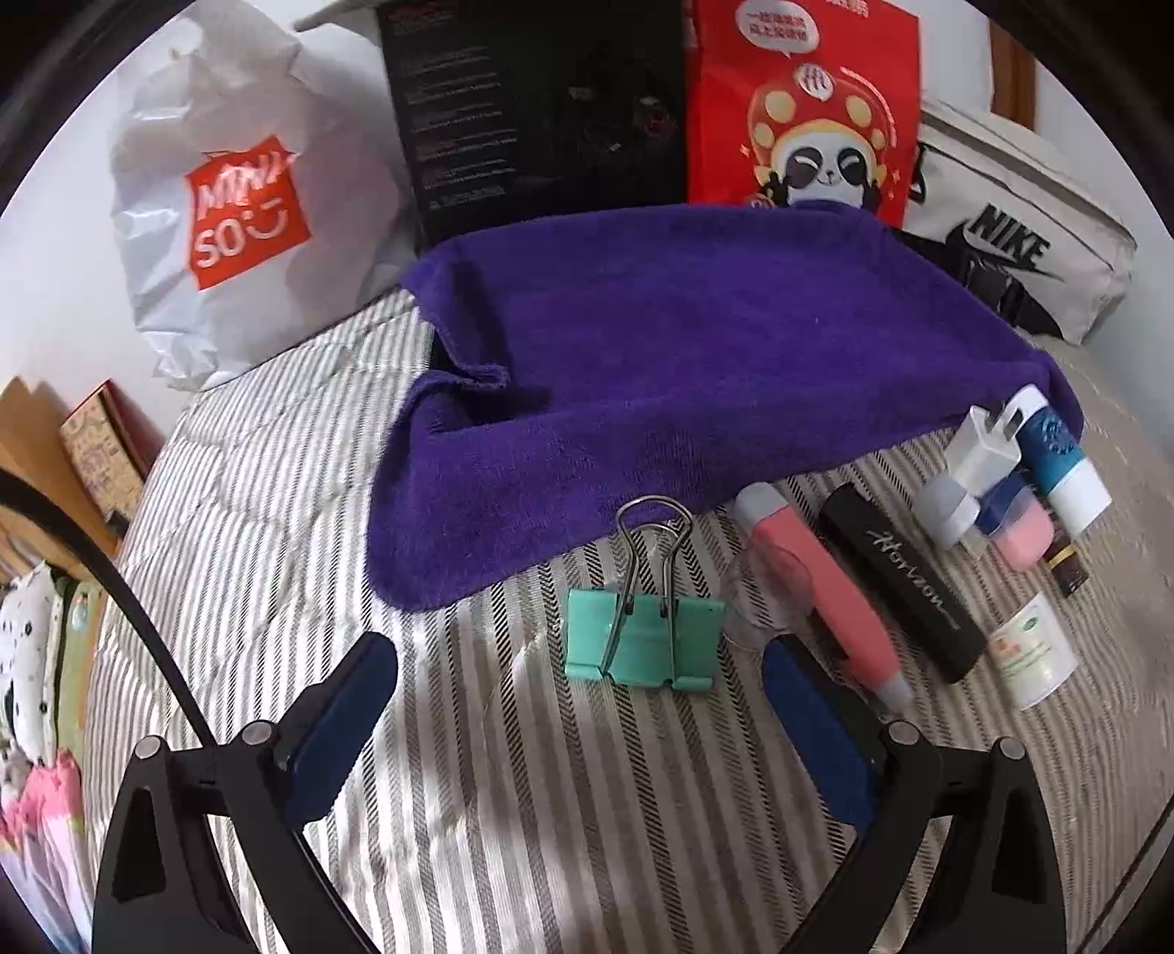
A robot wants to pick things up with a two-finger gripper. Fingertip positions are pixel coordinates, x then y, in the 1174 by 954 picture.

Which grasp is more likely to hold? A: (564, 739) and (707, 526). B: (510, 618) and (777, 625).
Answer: B

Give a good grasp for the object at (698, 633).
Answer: [[520, 637], [766, 646]]

